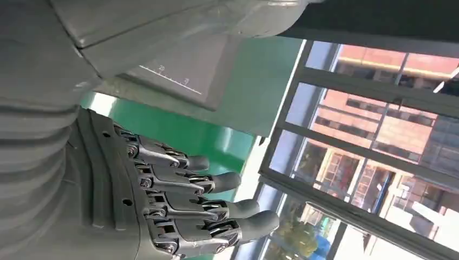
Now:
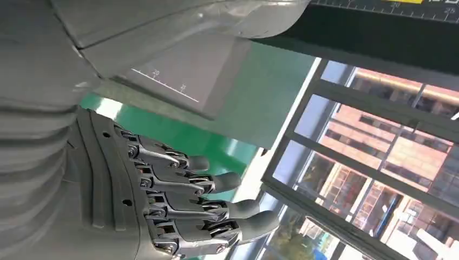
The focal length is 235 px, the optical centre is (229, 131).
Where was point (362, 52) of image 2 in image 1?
[352, 29]
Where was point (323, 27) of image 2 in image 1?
[313, 10]
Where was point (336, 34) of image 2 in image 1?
[326, 15]
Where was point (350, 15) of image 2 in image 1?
out of view
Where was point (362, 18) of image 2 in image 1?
out of view
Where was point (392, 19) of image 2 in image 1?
out of view
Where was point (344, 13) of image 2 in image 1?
out of view
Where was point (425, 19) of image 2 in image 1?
out of view
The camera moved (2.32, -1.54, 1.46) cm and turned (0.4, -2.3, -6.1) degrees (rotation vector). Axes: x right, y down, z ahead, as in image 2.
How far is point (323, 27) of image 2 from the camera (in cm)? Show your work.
Match in image 1: (313, 10)
Lens distortion: small
With the camera's turn undone = (313, 10) rotated by (-0.4, 2.3, 6.1) degrees = (336, 20)
Parallax in x = 336 - 323 = 13 px
Pixels from centre = 336 - 229 = 107 px
Depth = (focal length × move right - pixels from centre × move ahead) / parallax = (235 × 2.32 - 107 × 1.46) / 13 = (545.2 - 156.22) / 13 = 388.98 / 13 = 29.9 cm
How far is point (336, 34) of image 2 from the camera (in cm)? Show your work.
Match in image 1: (326, 15)
Lens distortion: small
With the camera's turn undone = (326, 15) rotated by (-0.4, 2.3, 6.1) degrees = (349, 27)
Parallax in x = 349 - 336 = 13 px
Pixels from centre = 349 - 229 = 120 px
Depth = (focal length × move right - pixels from centre × move ahead) / parallax = (235 × 2.32 - 120 × 1.46) / 13 = (545.2 - 175.2) / 13 = 370 / 13 = 28.5 cm
